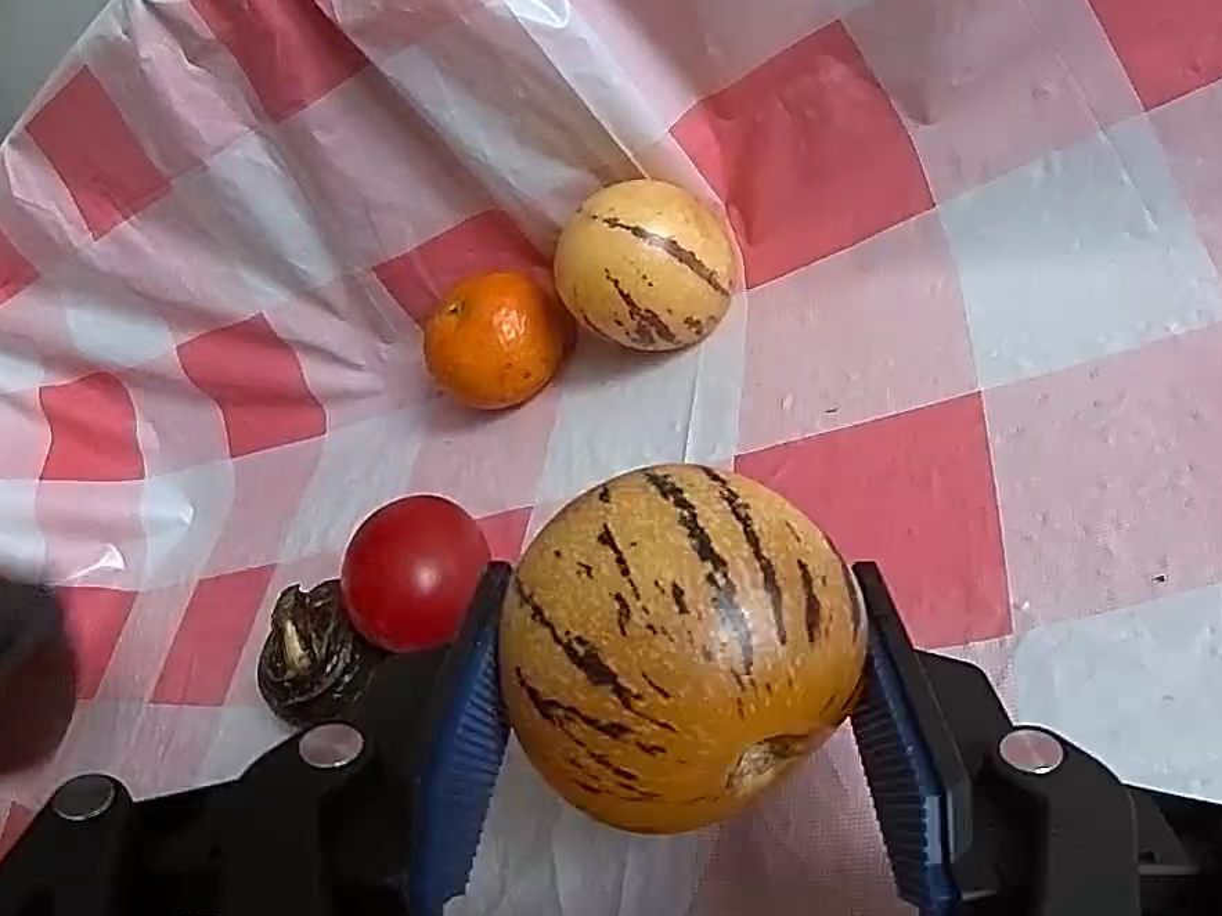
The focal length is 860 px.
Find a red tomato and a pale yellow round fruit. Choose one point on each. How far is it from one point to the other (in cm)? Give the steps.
Red tomato: pixel (417, 554), depth ≈ 18.1 cm
Pale yellow round fruit: pixel (641, 260), depth ≈ 20.8 cm
Difference in the image plane ≈ 8.4 cm
Depth difference = 20.8 − 18.1 = 2.7 cm
Total distance = √(difference in the image plane² + depth difference²) = √(8.4² + 2.7²) = 8.8 cm
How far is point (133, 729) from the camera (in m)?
0.243
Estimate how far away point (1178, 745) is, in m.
0.102
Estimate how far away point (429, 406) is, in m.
0.281
